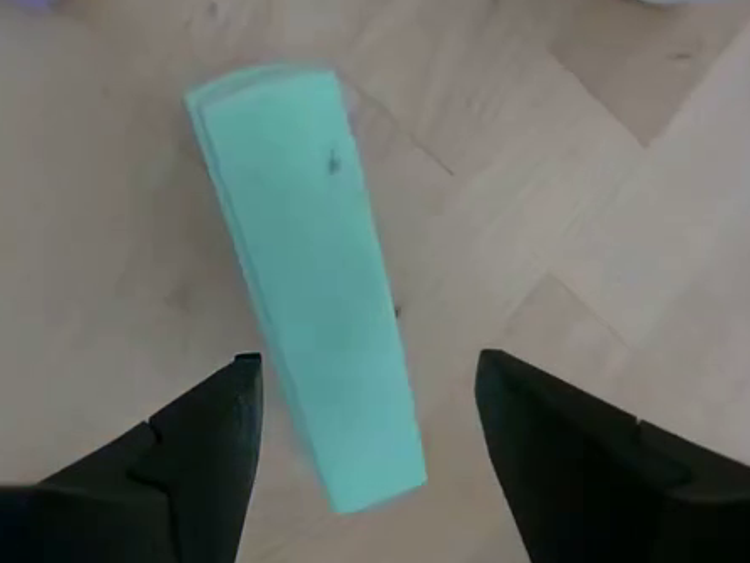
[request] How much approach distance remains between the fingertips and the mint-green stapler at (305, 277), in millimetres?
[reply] around 16mm
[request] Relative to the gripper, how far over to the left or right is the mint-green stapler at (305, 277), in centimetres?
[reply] left: 1.3cm
